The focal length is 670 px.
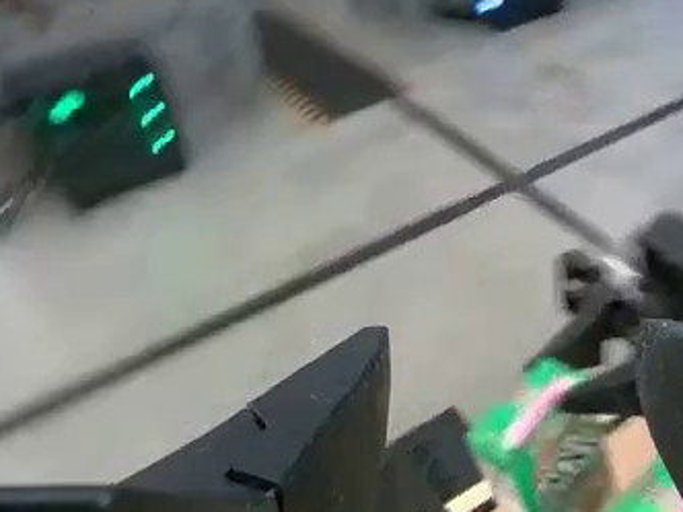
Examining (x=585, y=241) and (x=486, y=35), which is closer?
(x=585, y=241)

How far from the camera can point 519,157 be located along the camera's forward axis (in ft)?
8.106

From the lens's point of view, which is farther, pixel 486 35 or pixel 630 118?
pixel 486 35

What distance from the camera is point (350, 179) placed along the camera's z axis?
2545mm

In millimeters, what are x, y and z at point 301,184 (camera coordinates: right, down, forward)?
(-139, -274, 2578)

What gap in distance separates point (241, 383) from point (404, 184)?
987mm

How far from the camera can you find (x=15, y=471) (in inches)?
70.78

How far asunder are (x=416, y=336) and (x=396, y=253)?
37.9 centimetres

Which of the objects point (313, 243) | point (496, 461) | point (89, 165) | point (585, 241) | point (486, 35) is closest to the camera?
point (496, 461)

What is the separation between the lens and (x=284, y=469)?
0.065 meters

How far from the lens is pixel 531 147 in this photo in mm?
2506

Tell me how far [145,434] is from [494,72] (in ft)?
7.137

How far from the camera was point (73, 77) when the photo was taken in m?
2.407

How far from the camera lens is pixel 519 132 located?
8.541ft

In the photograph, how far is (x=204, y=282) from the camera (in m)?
2.228

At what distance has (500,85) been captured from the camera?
2.938m

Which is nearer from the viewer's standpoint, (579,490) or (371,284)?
(579,490)

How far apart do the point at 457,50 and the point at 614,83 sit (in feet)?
2.745

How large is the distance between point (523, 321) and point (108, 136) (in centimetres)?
165.6

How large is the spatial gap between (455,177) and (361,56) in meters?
1.283

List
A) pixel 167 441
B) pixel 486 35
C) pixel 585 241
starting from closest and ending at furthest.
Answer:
pixel 167 441 < pixel 585 241 < pixel 486 35

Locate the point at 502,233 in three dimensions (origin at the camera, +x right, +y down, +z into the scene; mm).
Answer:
(535, -74, 2140)

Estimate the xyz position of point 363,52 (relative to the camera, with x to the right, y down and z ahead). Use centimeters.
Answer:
(12.4, -106.1, 346.6)
